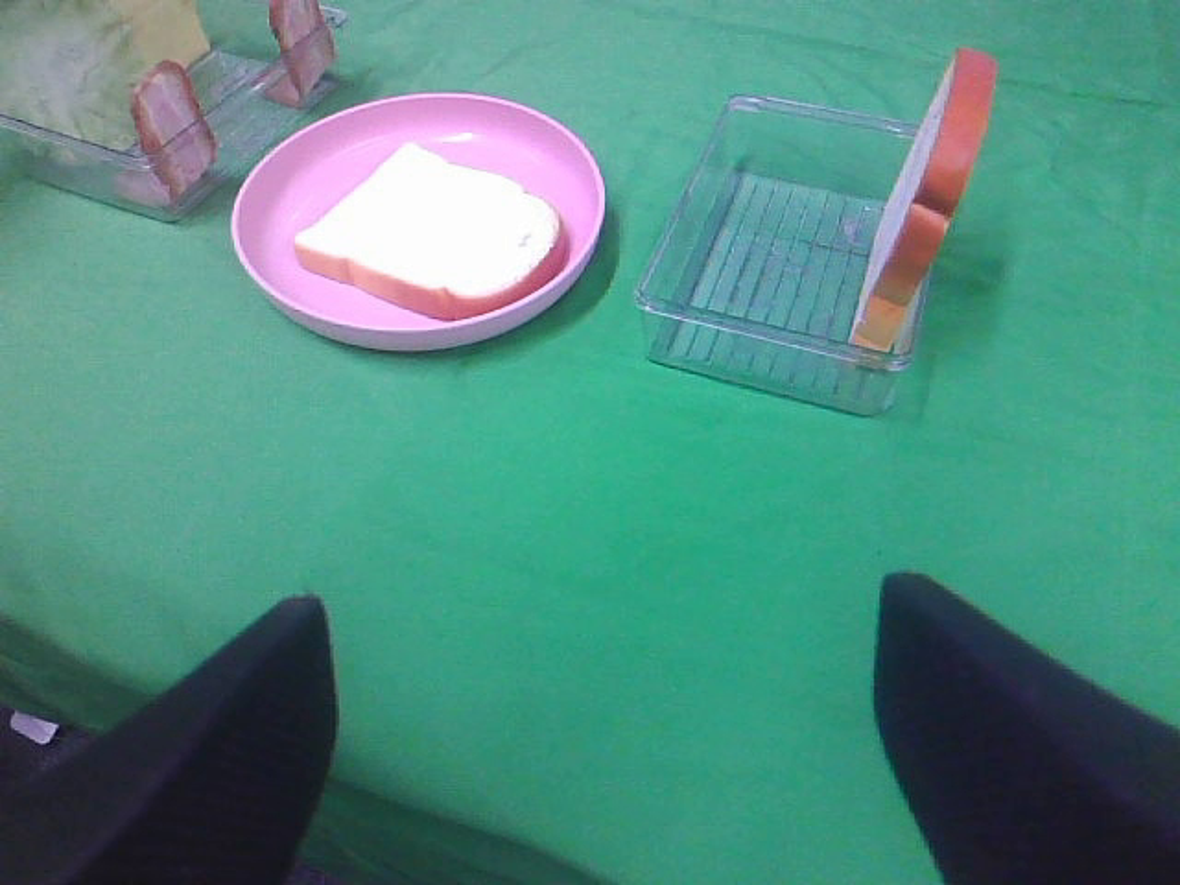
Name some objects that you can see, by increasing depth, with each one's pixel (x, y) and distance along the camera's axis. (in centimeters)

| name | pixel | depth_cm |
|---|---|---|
| bread slice | [933, 177] | 39.1 |
| bread slice | [426, 233] | 49.3 |
| wire dish rack | [755, 277] | 51.7 |
| pink plate | [310, 170] | 55.0 |

